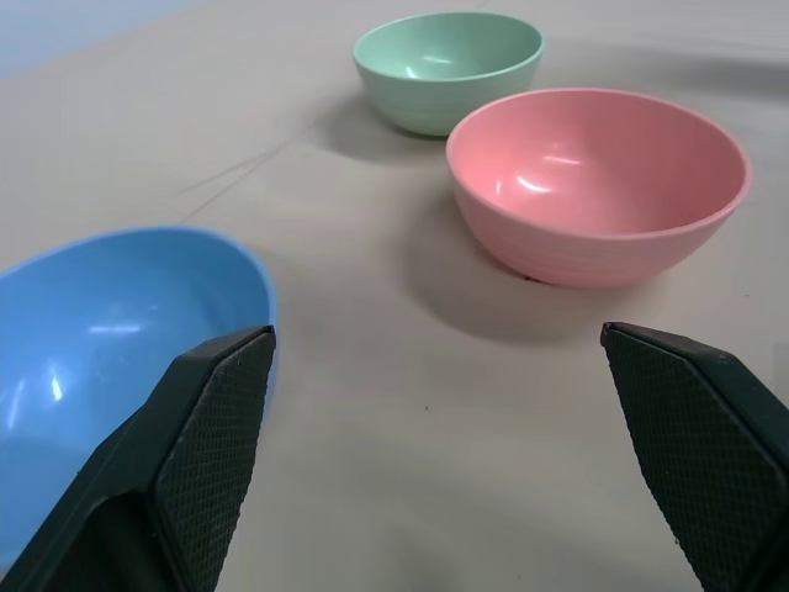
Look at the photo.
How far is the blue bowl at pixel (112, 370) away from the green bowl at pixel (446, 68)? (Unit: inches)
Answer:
It's about 12.5 in.
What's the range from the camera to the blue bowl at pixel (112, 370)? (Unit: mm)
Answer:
It's roughly 215 mm from the lens.
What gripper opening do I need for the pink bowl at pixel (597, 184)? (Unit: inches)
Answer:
4.6 in
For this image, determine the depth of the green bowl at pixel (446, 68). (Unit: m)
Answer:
The green bowl at pixel (446, 68) sits about 0.380 m away.
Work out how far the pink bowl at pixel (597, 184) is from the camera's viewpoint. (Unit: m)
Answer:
0.269 m, roughly.
